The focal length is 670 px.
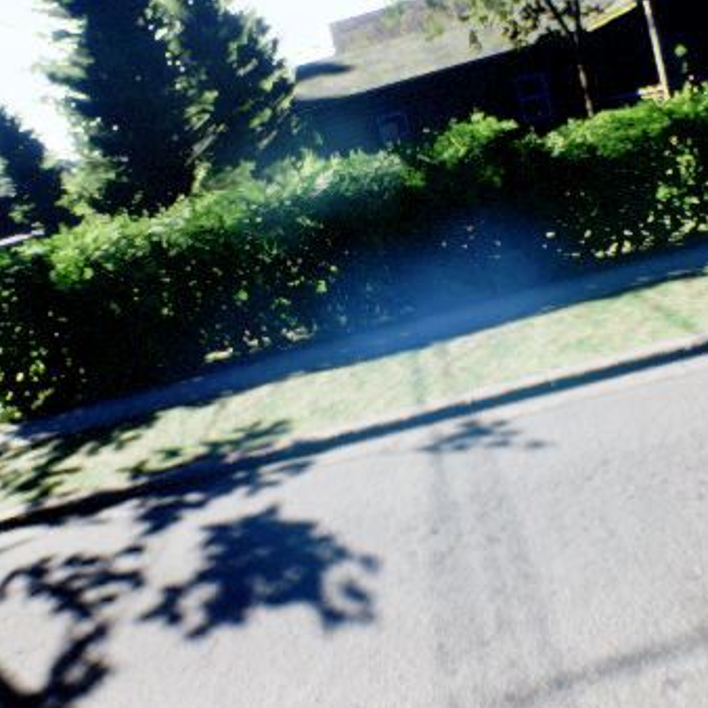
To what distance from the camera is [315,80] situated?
78.9 ft

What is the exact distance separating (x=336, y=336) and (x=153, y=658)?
5493mm

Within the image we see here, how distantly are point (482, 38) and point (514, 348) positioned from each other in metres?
19.2

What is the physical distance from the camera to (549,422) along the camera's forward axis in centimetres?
581

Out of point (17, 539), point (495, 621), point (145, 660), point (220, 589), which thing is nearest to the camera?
point (495, 621)

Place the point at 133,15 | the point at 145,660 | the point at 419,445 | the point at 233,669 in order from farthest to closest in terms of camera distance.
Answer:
the point at 133,15
the point at 419,445
the point at 145,660
the point at 233,669

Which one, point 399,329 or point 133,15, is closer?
point 399,329

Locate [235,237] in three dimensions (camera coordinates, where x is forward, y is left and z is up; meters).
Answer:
(9.40, 1.68, 1.70)

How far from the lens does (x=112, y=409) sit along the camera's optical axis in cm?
958

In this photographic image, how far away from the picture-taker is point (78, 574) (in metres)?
5.72

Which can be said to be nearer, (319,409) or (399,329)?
(319,409)

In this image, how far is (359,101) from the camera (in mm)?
22473

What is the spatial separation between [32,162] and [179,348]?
48.5 meters

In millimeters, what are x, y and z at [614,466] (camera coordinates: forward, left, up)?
(4909, -1838, -741)

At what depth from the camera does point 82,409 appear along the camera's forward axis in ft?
32.9

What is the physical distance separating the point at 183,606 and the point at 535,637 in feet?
7.83

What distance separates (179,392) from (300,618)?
555 centimetres

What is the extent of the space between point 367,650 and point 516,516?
1343 mm

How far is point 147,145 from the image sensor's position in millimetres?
15256

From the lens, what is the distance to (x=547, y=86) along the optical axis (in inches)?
869

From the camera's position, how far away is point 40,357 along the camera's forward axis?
10.1 meters

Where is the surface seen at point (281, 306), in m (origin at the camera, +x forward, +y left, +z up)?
(9.53, 1.02, 0.73)

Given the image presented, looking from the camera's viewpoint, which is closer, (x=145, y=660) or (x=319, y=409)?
(x=145, y=660)
